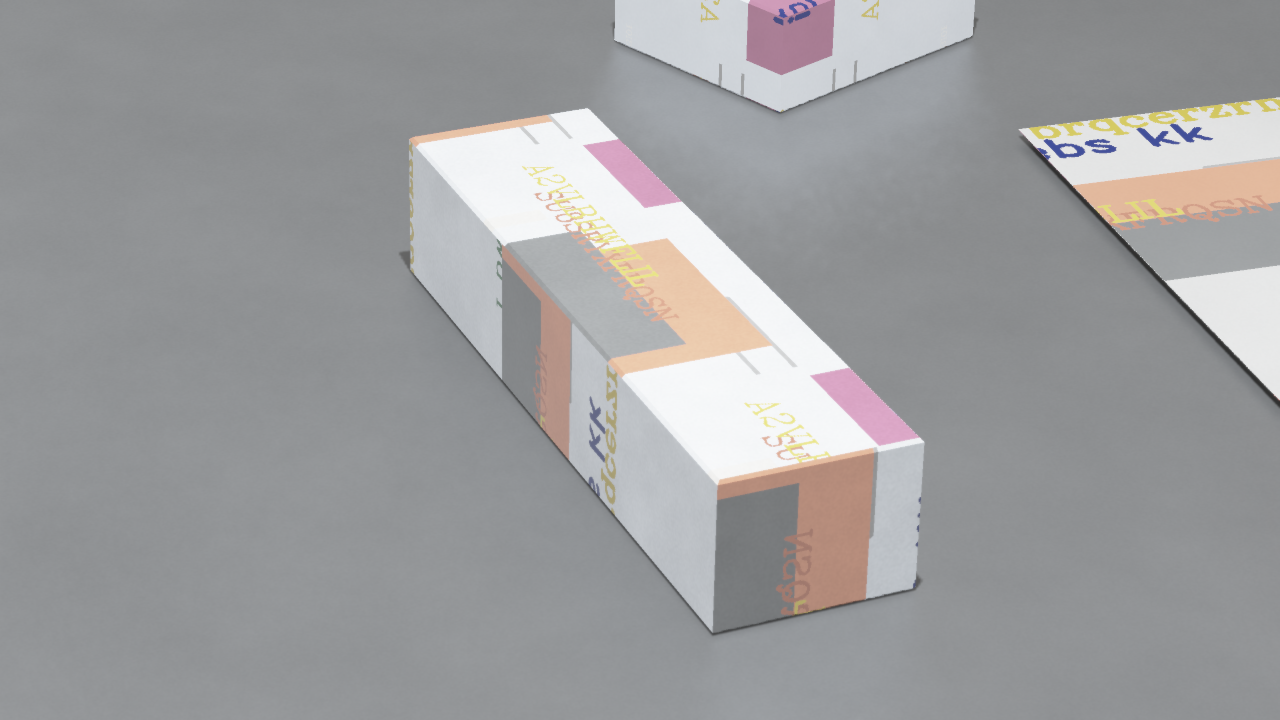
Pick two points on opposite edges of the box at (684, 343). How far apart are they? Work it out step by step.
Real span ≈ 5.9 cm
Endpoints: (559, 448), (761, 280)
Apparent span = √((761 - 559)² + (448 - 280)²) = 263 px
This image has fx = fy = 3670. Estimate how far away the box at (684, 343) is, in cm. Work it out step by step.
Depth = focal length · real span / apparent span = 3670 · 5.9 / 263 = 82.3 cm
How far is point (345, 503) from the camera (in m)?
0.806
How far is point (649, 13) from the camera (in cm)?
101.6
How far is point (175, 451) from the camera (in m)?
0.825
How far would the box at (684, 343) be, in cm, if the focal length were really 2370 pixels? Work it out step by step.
Depth = focal length · real span / apparent span = 2370 · 5.9 / 263 = 53.2 cm
